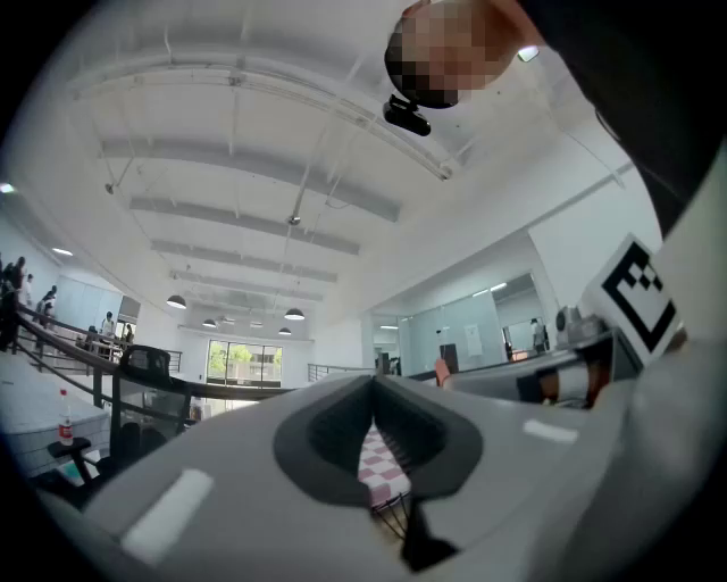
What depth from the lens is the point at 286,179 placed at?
6.617 feet

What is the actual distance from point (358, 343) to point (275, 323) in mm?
3051

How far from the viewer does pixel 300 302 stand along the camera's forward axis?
555.6 cm

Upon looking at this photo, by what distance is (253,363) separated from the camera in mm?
4590

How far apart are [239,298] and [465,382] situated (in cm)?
634.0

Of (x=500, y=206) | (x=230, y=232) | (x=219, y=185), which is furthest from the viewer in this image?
(x=230, y=232)

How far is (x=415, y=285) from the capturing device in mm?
2525

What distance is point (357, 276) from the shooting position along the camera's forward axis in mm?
4061

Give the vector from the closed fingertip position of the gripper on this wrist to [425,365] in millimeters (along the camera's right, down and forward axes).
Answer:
(1492, 1882, 3987)

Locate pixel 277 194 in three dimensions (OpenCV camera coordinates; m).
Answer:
(-1.490, -1.596, 2.457)

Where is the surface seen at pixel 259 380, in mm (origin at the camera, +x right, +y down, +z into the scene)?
(-3369, 2815, 4505)

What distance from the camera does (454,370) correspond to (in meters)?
1.729

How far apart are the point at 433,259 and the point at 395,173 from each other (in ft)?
4.514

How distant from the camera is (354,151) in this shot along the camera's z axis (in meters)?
1.871

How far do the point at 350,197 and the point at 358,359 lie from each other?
134.15 inches

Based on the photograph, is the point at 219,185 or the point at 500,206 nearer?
the point at 500,206

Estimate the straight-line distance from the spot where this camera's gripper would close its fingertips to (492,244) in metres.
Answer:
2.026

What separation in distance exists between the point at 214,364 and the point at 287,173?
19.087 feet

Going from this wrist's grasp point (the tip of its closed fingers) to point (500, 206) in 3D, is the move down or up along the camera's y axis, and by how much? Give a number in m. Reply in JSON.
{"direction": "up", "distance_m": 0.947}

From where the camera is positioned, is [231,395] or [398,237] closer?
[231,395]

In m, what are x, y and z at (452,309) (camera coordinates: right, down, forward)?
(2.035, 0.459, 3.829)

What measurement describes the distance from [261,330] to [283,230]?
351.6 centimetres

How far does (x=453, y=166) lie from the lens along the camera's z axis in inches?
72.22

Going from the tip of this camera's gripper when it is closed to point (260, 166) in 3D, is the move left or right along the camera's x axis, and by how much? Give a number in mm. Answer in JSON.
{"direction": "left", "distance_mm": 1458}

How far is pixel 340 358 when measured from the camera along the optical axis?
4.503 m

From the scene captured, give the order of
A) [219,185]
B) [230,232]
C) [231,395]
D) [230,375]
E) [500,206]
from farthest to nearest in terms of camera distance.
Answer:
[230,375] > [230,232] > [219,185] > [500,206] > [231,395]

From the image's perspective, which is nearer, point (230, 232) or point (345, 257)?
point (230, 232)
